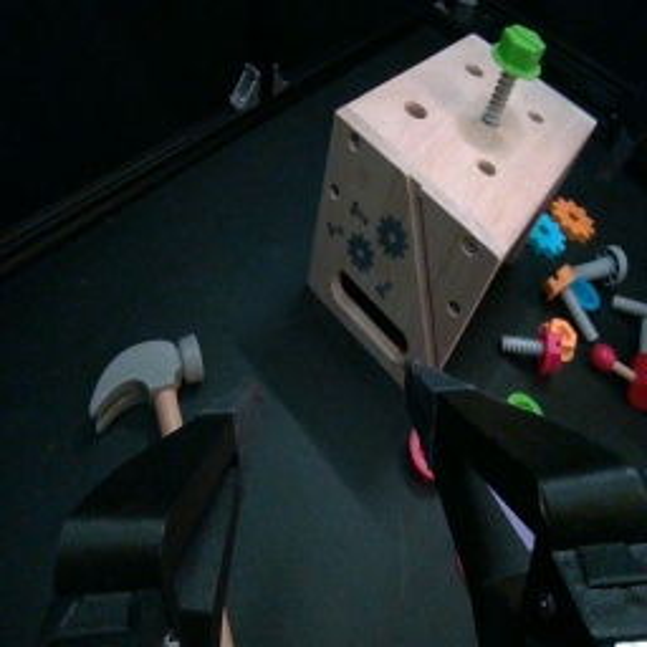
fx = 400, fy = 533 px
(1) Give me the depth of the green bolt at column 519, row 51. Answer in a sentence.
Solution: The green bolt at column 519, row 51 is at a depth of 230 mm.
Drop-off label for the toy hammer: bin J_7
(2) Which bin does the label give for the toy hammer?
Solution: The label gives bin J_7 for the toy hammer.
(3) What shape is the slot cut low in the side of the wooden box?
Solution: It is a long slot with rounded ends.
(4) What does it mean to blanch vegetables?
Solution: Boil them briefly, then cool them quickly
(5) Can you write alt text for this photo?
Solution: A gripper's black jaws reach over a dark surface holding a wooden toy box, a toy hammer and colourful toy bolts and gears.
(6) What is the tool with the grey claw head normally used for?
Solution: It is normally used for driving in nails and pulling them out.
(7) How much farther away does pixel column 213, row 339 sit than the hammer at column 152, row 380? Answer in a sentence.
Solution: The depth offset of pixel column 213, row 339 relative to the hammer at column 152, row 380 is 50 mm.
